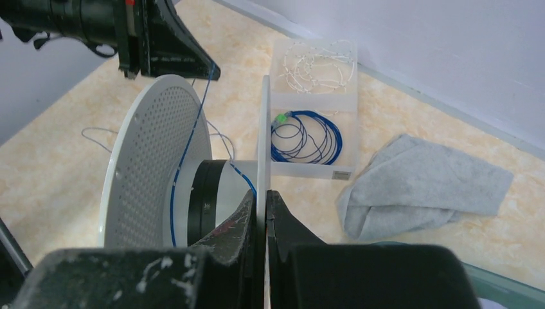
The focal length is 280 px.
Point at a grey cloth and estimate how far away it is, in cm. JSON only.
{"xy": [423, 183], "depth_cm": 43.3}
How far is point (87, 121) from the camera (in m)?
0.63
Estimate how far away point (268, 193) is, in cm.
13.1
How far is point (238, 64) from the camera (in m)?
0.65
